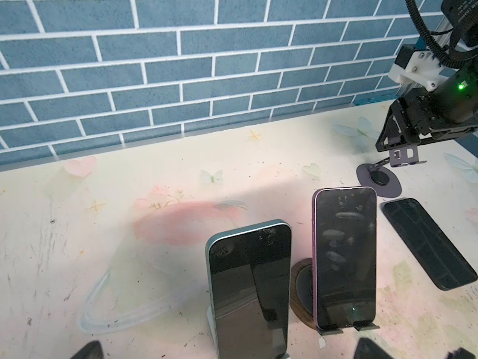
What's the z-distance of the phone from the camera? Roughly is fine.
0.40 meters.

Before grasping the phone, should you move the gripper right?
Yes.

